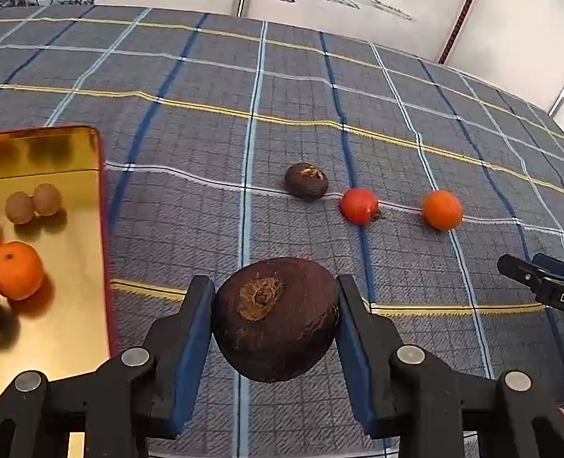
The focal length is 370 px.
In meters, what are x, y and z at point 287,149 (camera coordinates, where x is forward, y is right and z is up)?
(0.360, 0.005, 0.078)

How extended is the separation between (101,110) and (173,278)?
20.9 cm

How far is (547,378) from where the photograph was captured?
25.2 cm

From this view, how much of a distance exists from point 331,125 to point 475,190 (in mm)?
191

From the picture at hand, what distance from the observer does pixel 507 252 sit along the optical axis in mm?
344

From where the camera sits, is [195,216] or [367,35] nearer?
[195,216]

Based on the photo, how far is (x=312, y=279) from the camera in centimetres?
10.8

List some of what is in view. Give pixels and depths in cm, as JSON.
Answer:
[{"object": "gold tin tray", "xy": [77, 144], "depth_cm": 25.3}, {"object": "orange", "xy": [441, 209], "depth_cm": 31.8}, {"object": "grey plaid cloth", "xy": [215, 144], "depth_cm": 34.0}, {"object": "red fruit", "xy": [359, 205], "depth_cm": 30.1}, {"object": "dark brown round fruit", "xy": [275, 319], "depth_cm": 10.0}, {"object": "small brown fruit", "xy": [305, 180], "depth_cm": 31.0}]

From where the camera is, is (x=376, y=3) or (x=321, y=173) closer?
(x=321, y=173)

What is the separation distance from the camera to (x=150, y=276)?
24.2 cm

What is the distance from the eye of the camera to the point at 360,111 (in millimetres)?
446

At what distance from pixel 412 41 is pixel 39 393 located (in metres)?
0.896

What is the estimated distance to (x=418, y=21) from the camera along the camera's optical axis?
701 mm

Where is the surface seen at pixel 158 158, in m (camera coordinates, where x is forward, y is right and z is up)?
(0.310, -0.109, 0.060)

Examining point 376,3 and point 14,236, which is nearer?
point 14,236

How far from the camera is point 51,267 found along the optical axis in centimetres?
22.2

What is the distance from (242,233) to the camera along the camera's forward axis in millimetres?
285

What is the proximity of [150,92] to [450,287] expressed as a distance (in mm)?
361
